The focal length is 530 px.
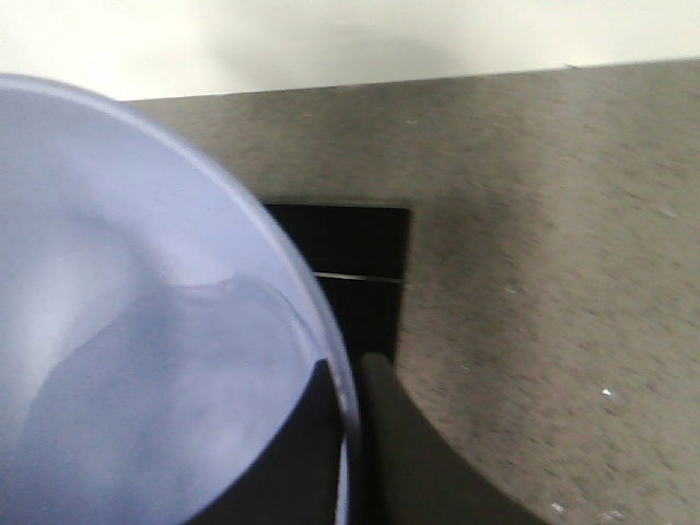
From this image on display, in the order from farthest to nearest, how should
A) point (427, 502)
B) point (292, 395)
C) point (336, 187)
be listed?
point (336, 187) → point (292, 395) → point (427, 502)

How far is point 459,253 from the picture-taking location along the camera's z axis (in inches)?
14.71

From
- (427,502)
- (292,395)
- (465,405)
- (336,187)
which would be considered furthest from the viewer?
(336,187)

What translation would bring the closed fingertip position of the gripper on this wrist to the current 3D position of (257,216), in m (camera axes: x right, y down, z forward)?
(-0.024, -0.040, 0.011)

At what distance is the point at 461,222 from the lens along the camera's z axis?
14.95 inches

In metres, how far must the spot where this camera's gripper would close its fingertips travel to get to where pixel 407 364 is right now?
0.252

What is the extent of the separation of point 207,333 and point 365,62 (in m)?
0.323

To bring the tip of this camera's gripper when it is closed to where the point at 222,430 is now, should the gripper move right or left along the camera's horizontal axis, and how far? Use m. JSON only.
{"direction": "left", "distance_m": 0.038}

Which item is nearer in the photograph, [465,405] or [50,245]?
[50,245]

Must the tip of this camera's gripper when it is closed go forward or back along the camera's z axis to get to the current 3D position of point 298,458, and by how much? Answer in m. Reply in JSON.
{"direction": "back", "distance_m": 0.041}

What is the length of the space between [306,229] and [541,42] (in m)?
0.214

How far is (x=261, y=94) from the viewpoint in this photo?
481mm

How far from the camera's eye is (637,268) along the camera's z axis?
1.087 feet

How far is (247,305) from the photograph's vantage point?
150 mm

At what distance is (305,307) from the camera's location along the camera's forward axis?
0.125 meters

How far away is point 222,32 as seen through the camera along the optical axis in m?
0.413

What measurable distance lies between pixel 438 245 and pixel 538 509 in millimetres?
174

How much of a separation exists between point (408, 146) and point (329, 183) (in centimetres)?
6.9

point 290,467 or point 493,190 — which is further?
point 493,190

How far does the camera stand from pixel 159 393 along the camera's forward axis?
0.508 feet

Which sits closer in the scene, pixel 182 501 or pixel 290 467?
pixel 290 467

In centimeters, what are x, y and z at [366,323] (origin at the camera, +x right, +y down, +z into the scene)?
(0.9, 5.1, 37.7)

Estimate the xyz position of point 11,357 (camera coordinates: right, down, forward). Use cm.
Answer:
(-9.7, 3.0, 15.2)

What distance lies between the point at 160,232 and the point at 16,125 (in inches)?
1.64

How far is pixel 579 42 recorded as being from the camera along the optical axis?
367 mm

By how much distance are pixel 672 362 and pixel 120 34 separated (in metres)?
0.458

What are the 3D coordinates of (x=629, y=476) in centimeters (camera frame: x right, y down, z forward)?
(14.9, 12.2, 29.2)
